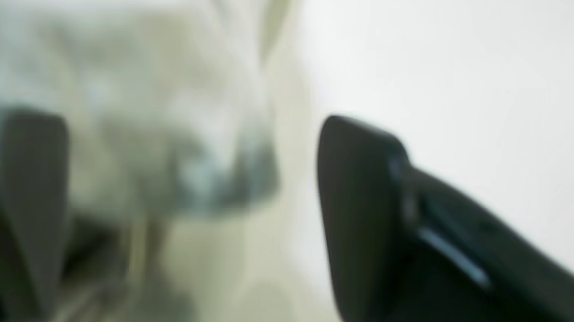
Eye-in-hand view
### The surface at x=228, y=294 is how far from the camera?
I'd say 17 cm.

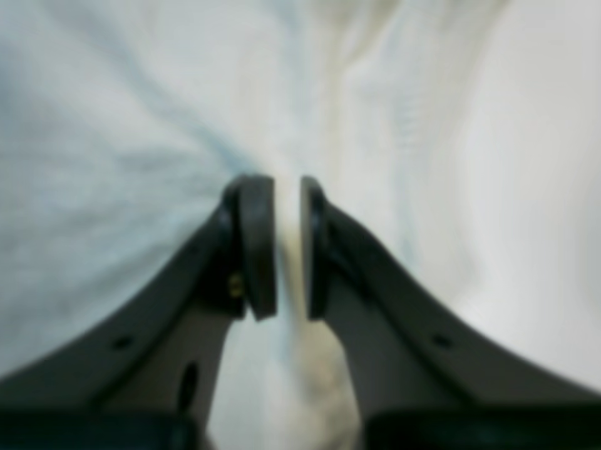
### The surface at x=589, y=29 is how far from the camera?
I'd say 16 cm.

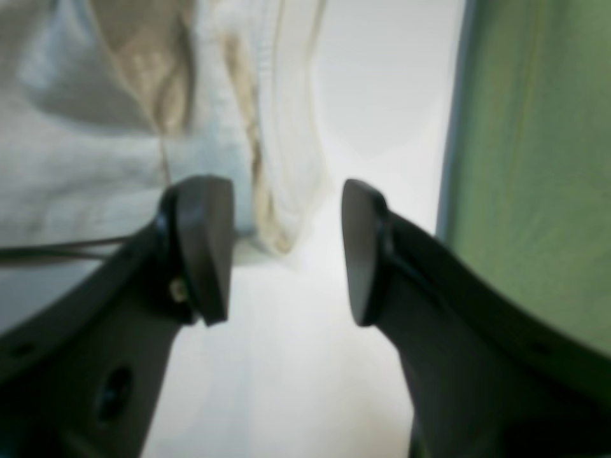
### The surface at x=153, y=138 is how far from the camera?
I'd say 17 cm.

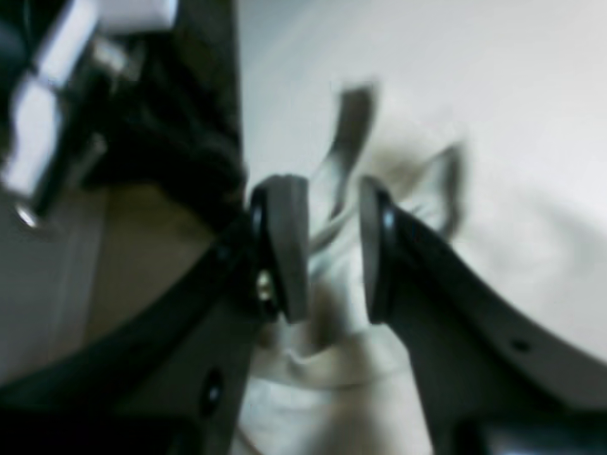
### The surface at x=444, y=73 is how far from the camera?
I'd say 21 cm.

